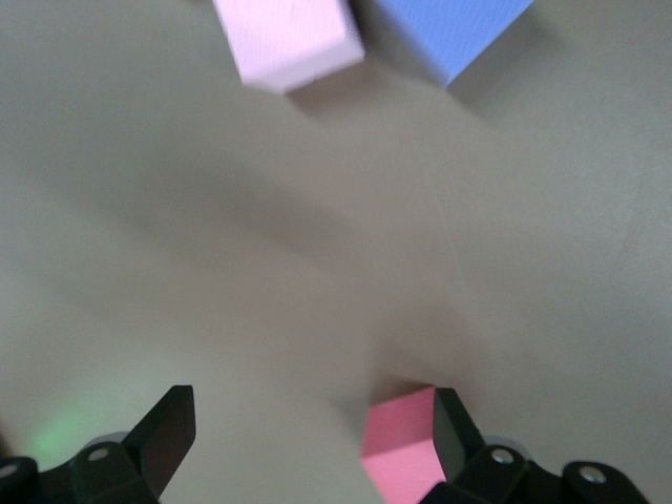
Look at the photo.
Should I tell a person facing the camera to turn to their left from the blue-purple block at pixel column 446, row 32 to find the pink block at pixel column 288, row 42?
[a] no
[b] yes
a
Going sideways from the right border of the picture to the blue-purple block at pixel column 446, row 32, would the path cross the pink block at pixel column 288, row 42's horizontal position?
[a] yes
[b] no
b
